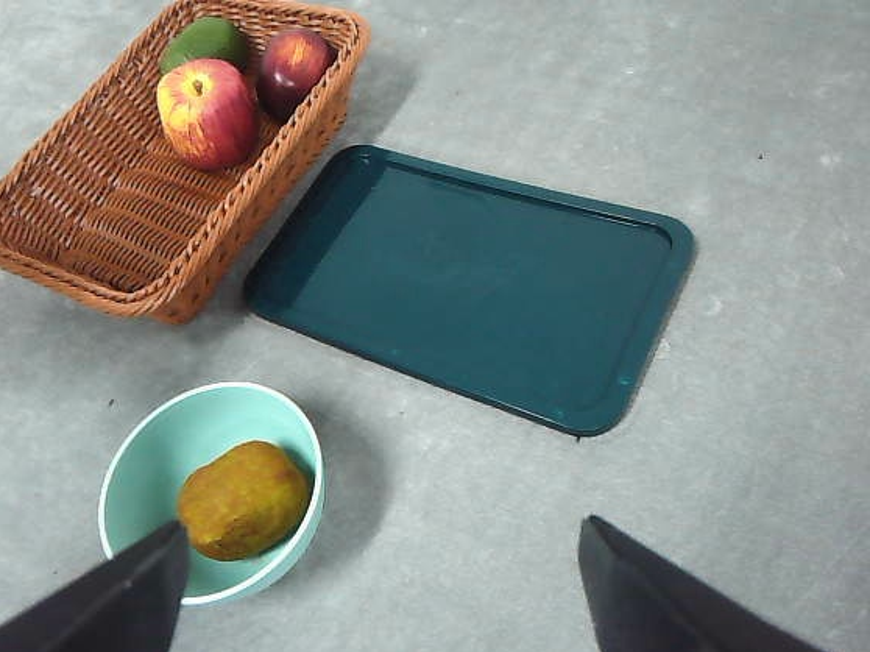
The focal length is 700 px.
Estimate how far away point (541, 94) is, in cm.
53.7
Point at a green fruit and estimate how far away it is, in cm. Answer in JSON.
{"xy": [208, 41], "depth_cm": 54.0}
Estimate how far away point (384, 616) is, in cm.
36.6
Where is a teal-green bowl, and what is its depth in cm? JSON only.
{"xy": [134, 468], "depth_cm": 38.2}
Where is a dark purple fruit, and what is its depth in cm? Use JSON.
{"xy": [293, 64], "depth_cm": 50.3}
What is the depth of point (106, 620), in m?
0.093
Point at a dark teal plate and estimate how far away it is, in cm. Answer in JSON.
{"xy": [479, 279], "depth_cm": 45.7}
